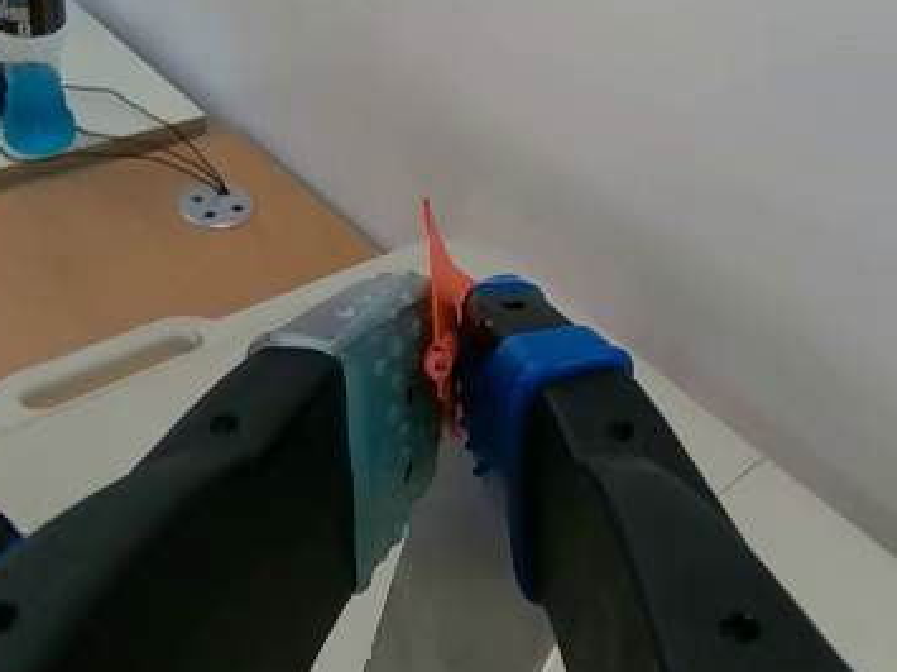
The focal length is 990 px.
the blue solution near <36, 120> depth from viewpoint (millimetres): 988
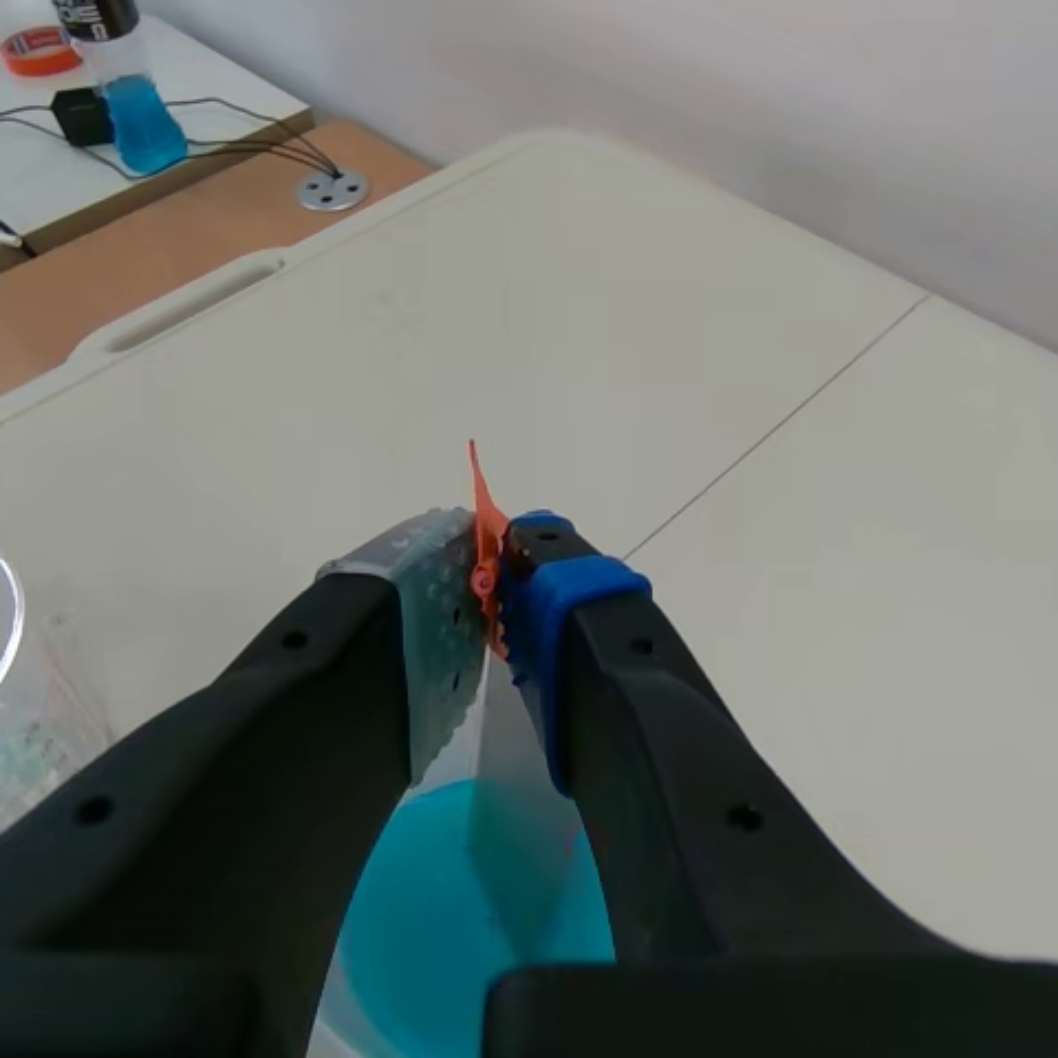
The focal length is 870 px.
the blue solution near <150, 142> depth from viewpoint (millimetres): 870
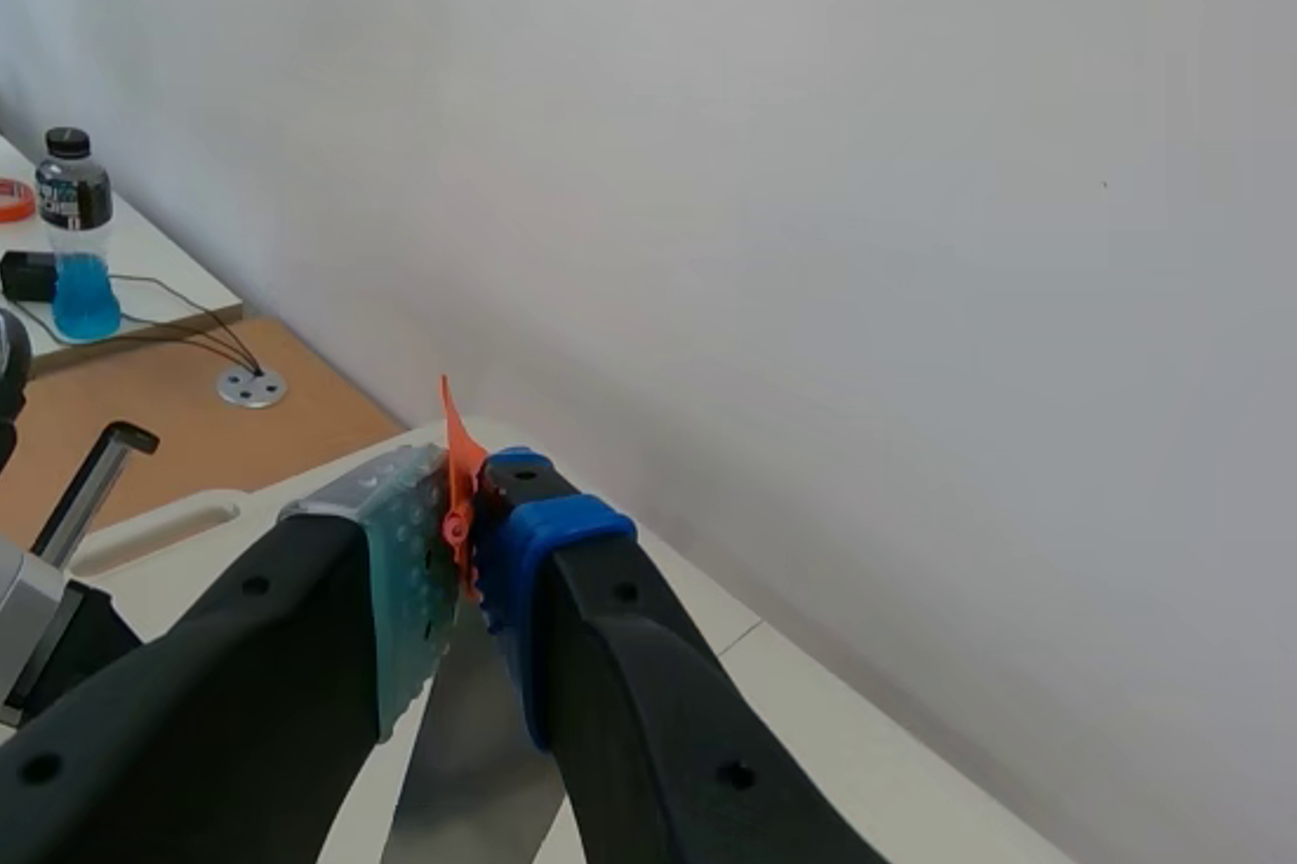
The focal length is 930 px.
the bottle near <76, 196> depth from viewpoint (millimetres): 898
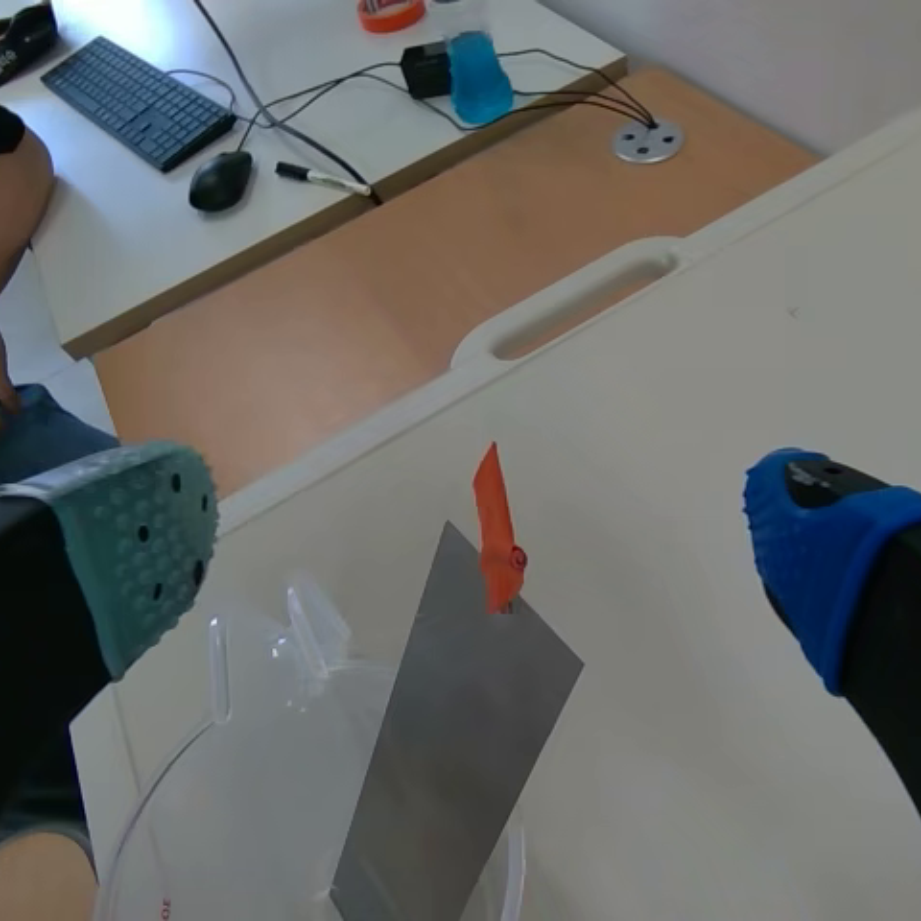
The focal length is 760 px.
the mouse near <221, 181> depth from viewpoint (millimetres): 816
